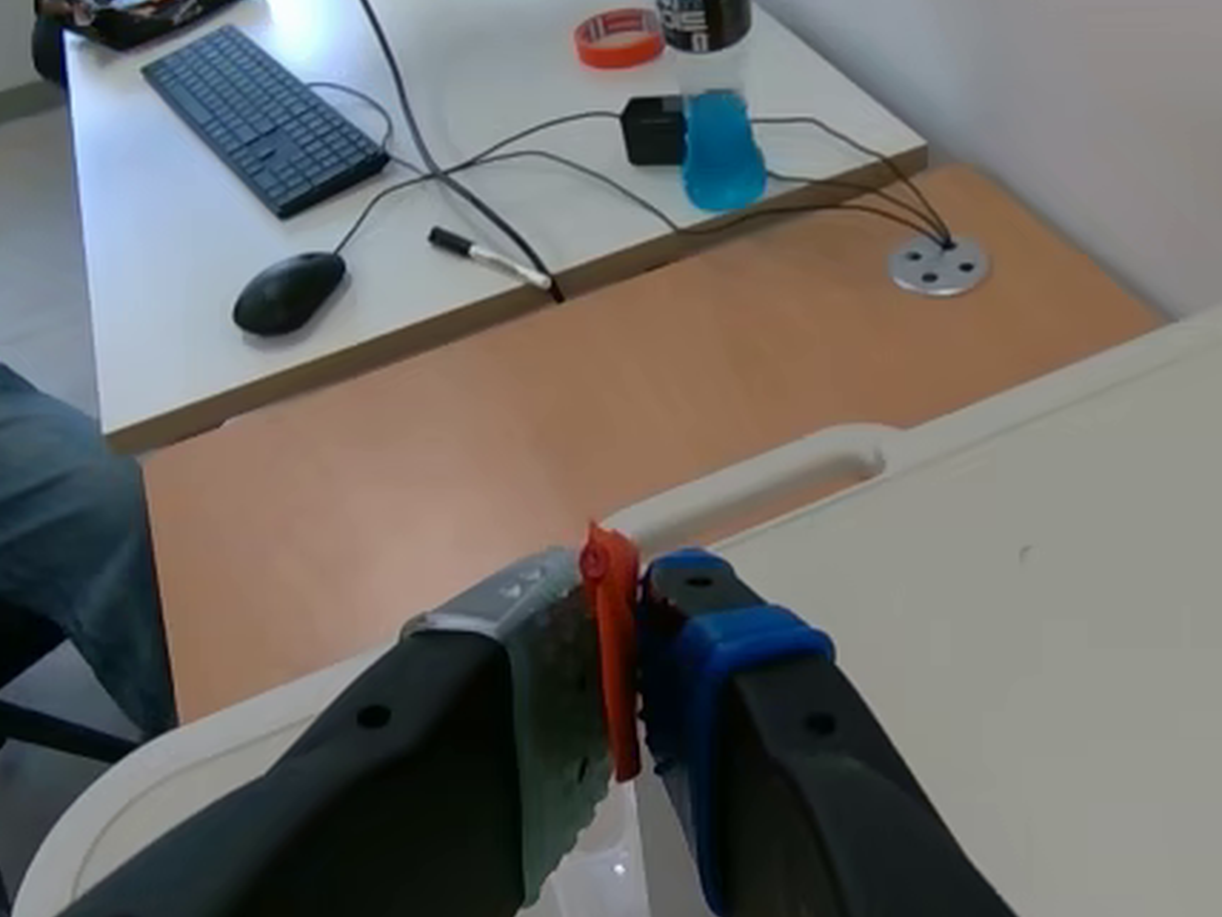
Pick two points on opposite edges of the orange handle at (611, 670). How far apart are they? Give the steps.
Actual size ≈ 2.5 cm
Endpoints: (611, 529), (611, 755)
Size in the image = 755 - 529 = 226 px
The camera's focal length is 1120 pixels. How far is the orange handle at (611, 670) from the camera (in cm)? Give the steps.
Distance from the camera = focal length * actual size / size in the image = 1120 * 2.5 / 226 = 12.4 cm
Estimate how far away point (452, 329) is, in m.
0.872
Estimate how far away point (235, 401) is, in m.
0.839
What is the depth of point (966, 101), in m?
0.908
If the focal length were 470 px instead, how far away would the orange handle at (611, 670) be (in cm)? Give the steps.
Distance from the camera = focal length * actual size / size in the image = 470 * 2.5 / 226 = 5.2 cm
